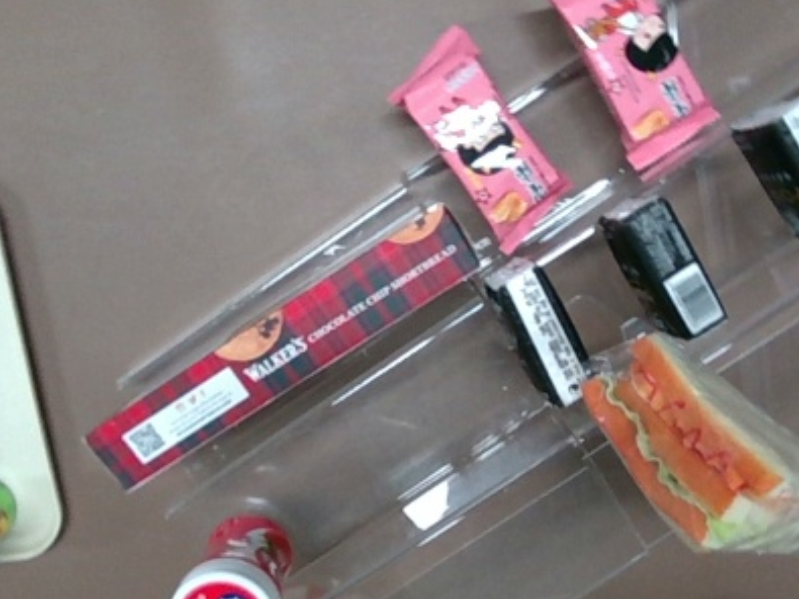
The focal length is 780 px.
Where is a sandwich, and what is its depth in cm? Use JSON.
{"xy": [739, 486], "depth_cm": 30.3}
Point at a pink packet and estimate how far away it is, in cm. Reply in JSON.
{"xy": [450, 94], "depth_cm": 44.6}
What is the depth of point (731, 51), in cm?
51.2
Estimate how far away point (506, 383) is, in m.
0.543
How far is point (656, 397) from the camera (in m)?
0.357
